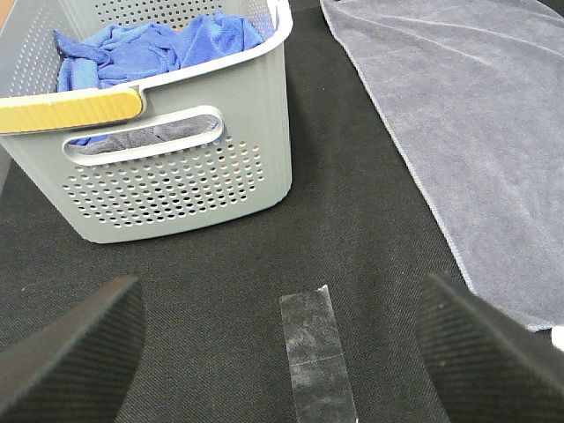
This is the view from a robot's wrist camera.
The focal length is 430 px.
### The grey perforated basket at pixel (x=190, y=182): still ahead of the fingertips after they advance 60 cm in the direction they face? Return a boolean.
False

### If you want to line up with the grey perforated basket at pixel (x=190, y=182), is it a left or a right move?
left

